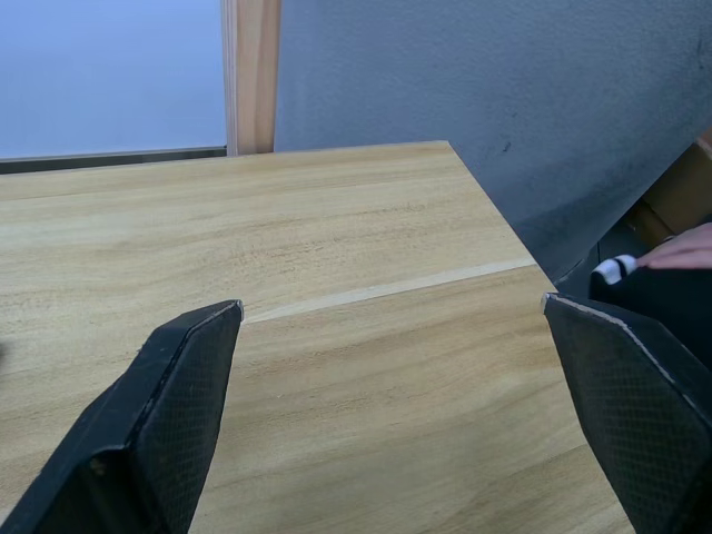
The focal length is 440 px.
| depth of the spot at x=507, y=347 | 19 centimetres. |
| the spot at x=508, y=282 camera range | 21 centimetres. |
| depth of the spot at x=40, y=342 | 15 centimetres. |
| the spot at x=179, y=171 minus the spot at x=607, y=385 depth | 14 centimetres. |
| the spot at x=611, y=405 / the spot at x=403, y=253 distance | 14 centimetres. |
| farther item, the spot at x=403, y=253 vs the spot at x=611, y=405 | The spot at x=403, y=253. |
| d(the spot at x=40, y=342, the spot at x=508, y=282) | 20 centimetres. |
